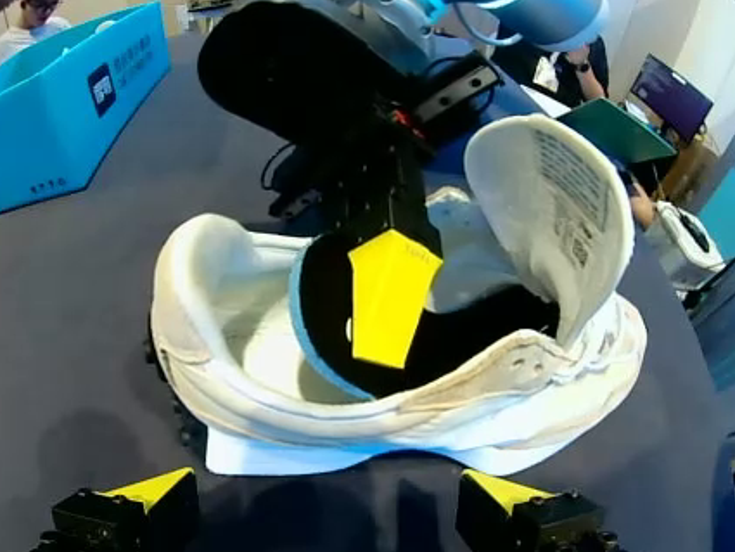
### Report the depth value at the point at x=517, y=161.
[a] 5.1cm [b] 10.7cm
b

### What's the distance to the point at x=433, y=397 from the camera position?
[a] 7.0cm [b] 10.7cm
b

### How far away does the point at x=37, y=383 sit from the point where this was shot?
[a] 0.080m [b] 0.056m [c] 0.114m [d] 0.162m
d

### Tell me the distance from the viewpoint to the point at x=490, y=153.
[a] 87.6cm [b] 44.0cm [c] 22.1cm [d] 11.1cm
d

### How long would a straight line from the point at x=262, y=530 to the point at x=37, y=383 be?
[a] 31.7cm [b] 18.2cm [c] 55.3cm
b

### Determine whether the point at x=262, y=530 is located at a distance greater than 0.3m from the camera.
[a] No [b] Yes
a

